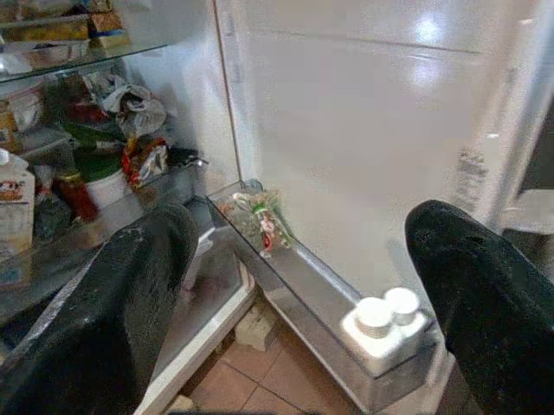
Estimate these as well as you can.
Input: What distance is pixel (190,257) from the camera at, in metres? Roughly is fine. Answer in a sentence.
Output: Seen from the camera, pixel (190,257) lies at a depth of 0.10 metres.
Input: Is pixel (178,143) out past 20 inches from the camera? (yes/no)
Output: Yes.
